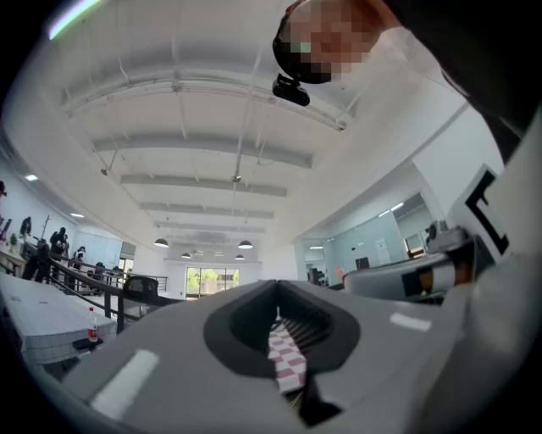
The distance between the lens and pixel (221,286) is 5.31 m.
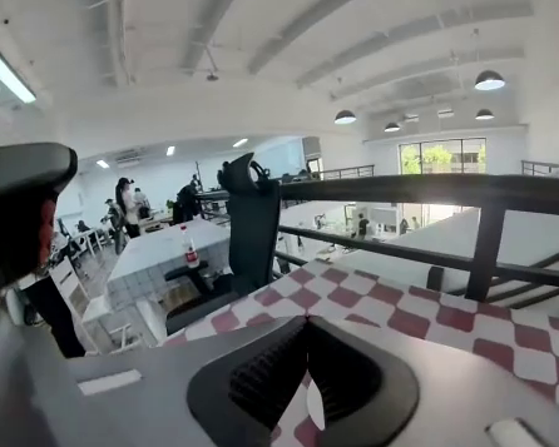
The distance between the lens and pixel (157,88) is 3.04 m.
